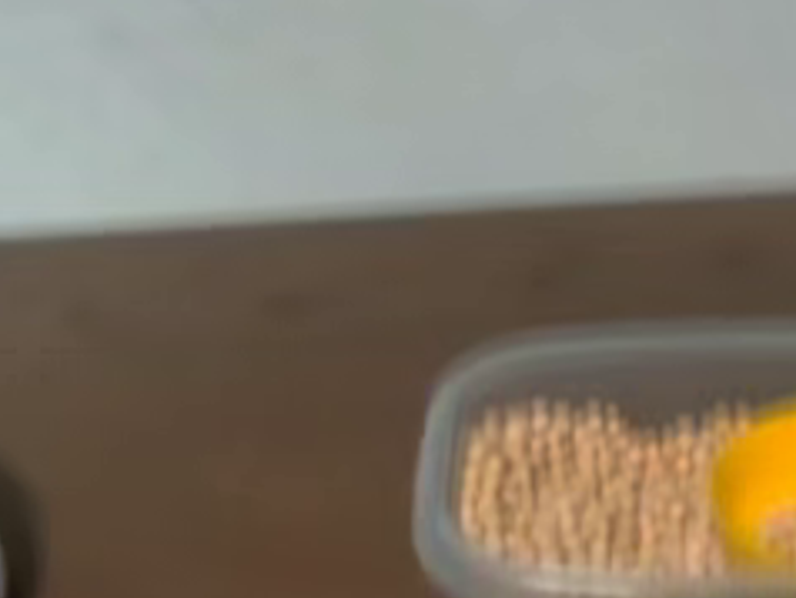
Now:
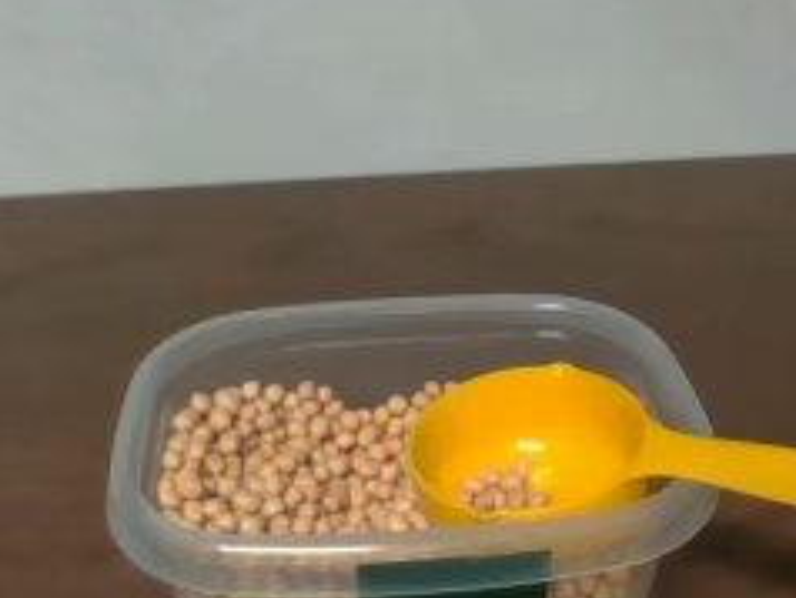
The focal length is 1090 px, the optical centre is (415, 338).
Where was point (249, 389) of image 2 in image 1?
[538, 415]
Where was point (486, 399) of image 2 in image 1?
[786, 441]
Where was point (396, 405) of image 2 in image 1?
[684, 439]
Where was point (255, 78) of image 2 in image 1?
[528, 99]
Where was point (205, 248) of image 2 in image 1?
[478, 269]
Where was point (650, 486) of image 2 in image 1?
out of view
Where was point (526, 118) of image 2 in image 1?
out of view
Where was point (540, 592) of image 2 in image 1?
out of view
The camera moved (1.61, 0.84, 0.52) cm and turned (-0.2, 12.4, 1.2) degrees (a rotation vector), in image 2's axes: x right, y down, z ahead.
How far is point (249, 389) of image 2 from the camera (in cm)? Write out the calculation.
In image 1: (538, 415)
Lens distortion: small
Without the rotation = (538, 415) rotated by (0.2, -12.4, -1.2) degrees = (303, 411)
Parallax in x = 303 - 249 = 54 px
Pixels from centre = 303 - 415 = -112 px
Depth = (focal length * move right - pixels from centre * move ahead) / parallax = (1090 * 1.61 - (-112) * 0.52) / 54 = (1754.9 - (-58.24)) / 54 = 1813.14 / 54 = 33.6 cm
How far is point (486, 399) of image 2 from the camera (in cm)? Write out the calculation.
In image 1: (786, 441)
Lens distortion: small
Without the rotation = (786, 441) rotated by (0.2, -12.4, -1.2) degrees = (539, 427)
Parallax in x = 539 - 486 = 53 px
Pixels from centre = 539 - 415 = 124 px
Depth = (focal length * move right - pixels from centre * move ahead) / parallax = (1090 * 1.61 - 124 * 0.52) / 53 = (1754.9 - 64.48) / 53 = 1690.42 / 53 = 31.9 cm
